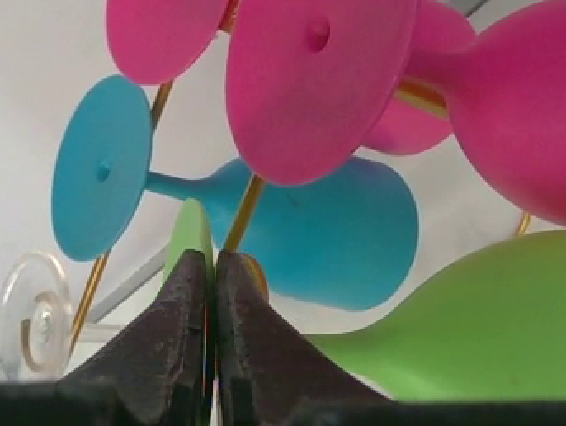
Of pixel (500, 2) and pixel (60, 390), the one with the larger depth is pixel (500, 2).
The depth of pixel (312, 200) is two hundred ninety-six millimetres.
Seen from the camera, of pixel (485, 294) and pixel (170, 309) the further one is pixel (485, 294).
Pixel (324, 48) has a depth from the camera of one hundred fifty-six millimetres.
